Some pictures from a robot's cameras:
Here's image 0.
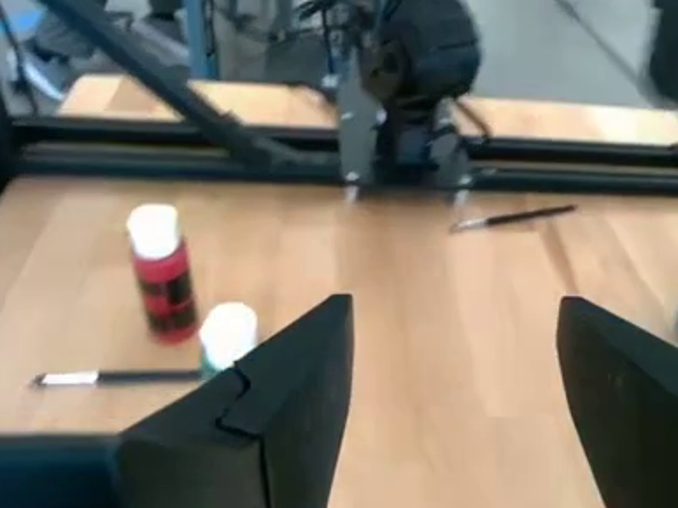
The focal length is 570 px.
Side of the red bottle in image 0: left.
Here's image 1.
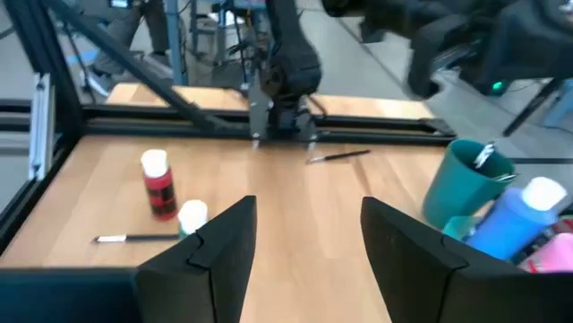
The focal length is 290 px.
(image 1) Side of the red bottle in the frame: left.
